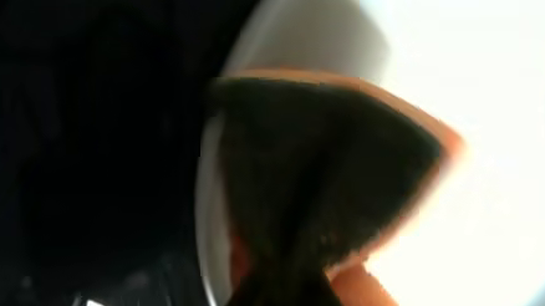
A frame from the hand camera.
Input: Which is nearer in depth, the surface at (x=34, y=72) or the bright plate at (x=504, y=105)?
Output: The surface at (x=34, y=72).
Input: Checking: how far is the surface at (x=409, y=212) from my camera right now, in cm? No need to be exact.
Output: ~15cm.
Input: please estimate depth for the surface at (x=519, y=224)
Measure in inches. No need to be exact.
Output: ~7in.
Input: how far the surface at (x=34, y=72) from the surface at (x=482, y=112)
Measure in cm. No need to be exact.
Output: ~15cm.
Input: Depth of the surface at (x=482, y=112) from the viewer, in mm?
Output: ~157mm.
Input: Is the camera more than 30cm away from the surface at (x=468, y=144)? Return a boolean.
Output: False
